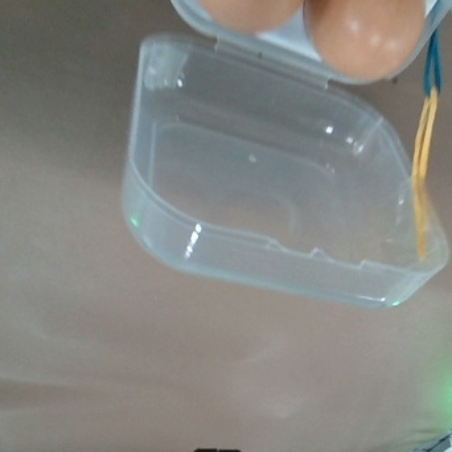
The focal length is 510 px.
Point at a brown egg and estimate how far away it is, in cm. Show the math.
Pixel: (364, 9)
Endpoints: (305, 21), (424, 21)
Apparent size = 424 - 305 = 119 px
True size ≈ 4.0 cm
Distance = focal length × true size / apparent size = 510 × 4.0 / 119 = 17.1 cm
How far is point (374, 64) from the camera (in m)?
0.176
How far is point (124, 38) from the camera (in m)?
0.227
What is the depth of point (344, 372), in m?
0.534
